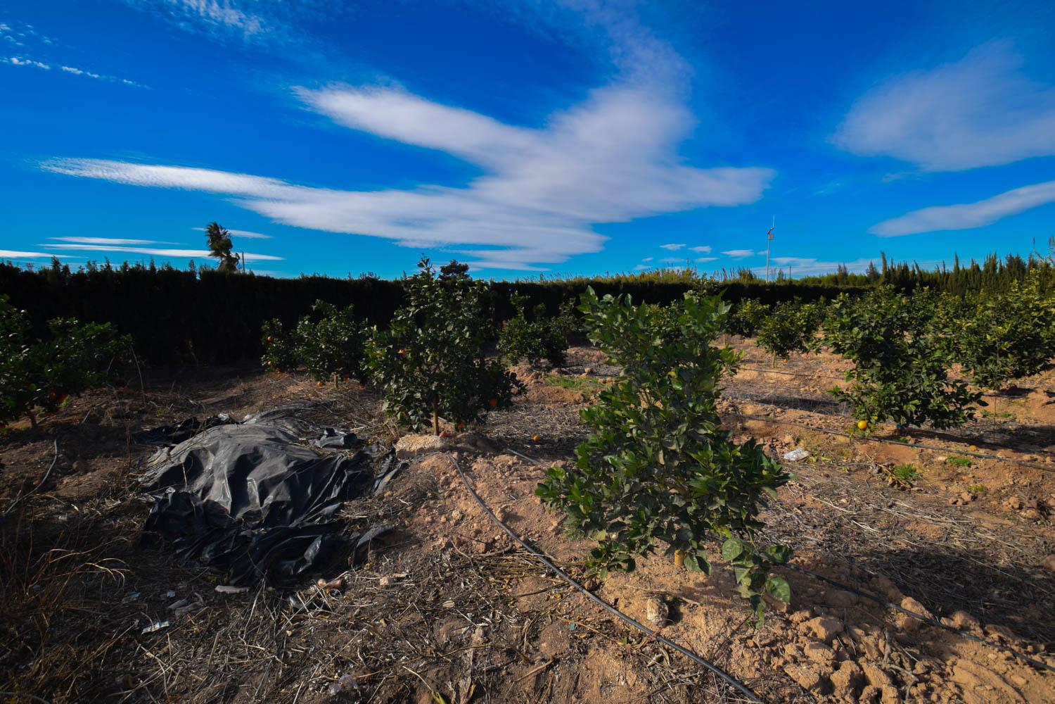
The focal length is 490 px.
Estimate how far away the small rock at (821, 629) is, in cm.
224.0
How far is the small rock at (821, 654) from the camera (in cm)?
211.1
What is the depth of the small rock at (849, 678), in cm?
203.7
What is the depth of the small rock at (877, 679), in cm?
203.9
